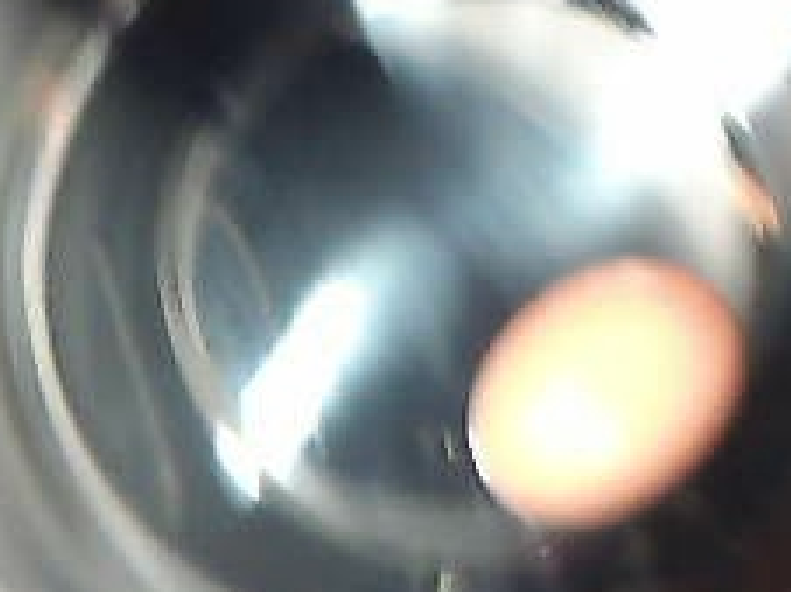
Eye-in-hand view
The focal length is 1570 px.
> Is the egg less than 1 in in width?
no
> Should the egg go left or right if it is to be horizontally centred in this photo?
left
